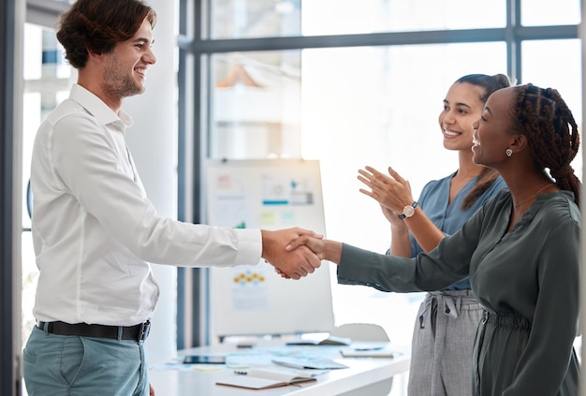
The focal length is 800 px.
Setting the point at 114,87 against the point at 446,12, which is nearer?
the point at 114,87

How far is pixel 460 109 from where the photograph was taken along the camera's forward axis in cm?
314

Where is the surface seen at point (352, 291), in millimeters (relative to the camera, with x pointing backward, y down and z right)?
(-5105, 599, 380)

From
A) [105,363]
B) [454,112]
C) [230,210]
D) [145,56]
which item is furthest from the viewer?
[230,210]

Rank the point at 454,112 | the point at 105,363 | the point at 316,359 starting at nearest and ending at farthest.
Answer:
the point at 105,363
the point at 454,112
the point at 316,359

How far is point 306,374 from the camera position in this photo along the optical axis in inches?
137

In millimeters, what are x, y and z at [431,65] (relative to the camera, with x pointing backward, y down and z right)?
(-5059, -842, 875)

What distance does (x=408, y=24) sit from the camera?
199 inches

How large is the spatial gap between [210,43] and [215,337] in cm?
198

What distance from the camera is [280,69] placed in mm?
5383

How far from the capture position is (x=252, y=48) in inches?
212

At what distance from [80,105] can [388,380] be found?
8.73 ft

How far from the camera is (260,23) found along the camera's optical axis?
5398 millimetres

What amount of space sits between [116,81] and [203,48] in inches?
124

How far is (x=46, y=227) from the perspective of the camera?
2.13 m

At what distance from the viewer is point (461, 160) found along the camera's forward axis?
3.13m

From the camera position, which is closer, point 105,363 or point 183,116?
point 105,363

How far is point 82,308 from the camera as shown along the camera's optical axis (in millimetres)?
2070

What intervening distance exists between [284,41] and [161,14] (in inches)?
34.4

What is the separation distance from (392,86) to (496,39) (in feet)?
2.30

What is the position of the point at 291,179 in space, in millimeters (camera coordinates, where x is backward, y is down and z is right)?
(-4957, -116, -9)

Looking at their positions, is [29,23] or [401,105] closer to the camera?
[29,23]

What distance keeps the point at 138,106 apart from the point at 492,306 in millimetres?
3062
